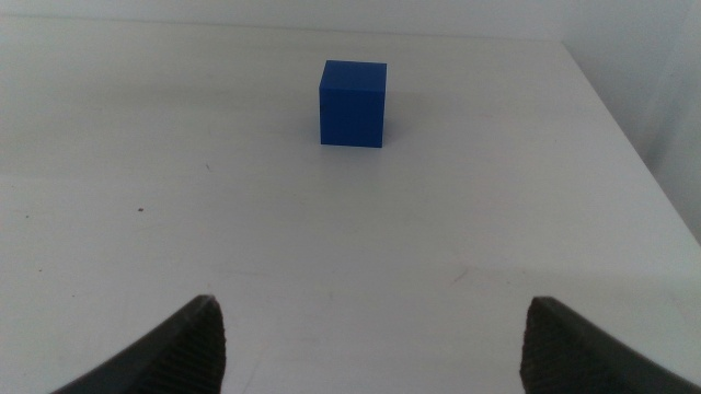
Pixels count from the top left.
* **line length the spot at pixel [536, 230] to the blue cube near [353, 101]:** 6.5 inches.
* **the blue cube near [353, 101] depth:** 15.1 inches.
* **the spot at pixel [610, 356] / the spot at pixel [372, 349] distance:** 7.3 inches.
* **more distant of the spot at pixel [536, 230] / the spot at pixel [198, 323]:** The spot at pixel [536, 230].
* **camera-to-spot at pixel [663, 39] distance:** 24.4 inches.
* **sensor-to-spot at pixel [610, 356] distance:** 3.5 inches.
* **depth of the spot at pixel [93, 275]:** 11.7 inches.
